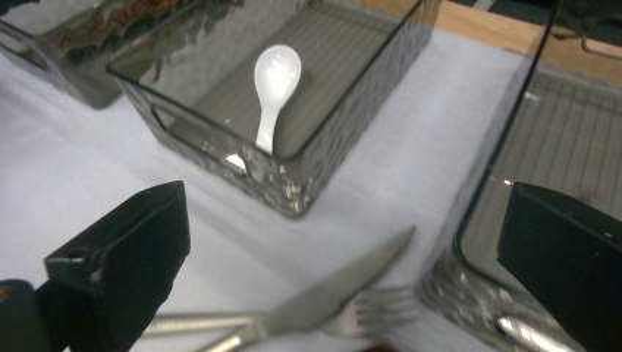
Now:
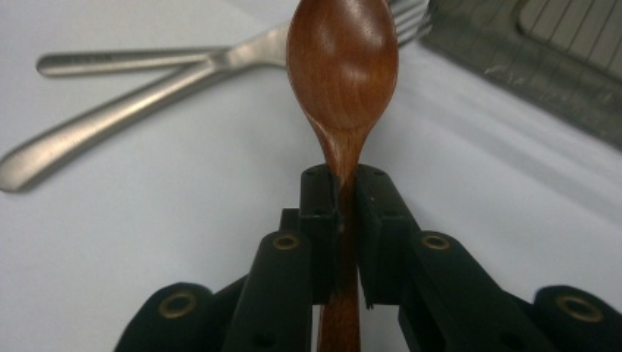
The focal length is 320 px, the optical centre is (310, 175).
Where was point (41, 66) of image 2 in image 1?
hidden
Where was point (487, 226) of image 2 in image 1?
out of view
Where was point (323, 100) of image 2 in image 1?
out of view
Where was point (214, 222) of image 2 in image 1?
out of view
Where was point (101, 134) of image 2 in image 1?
out of view
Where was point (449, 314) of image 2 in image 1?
on the gripper
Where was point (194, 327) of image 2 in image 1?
on the gripper
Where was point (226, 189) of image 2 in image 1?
out of view
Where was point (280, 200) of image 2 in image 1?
out of view
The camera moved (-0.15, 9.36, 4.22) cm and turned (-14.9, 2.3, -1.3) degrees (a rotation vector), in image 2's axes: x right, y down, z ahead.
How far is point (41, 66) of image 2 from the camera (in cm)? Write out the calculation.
Match in image 1: hidden, so can't triangulate
Depth: about 16.0 cm
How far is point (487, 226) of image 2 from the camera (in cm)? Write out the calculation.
Match in image 1: out of view, so can't triangulate
Depth: about 13.8 cm
